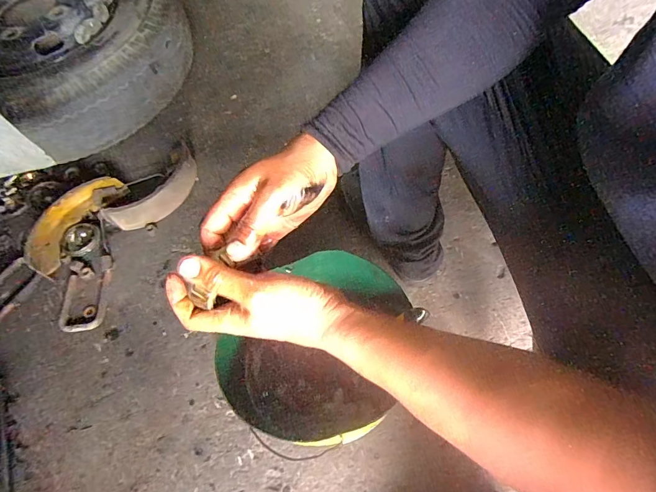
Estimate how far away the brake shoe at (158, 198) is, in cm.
90.4
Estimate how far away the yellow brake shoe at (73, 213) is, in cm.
87.2
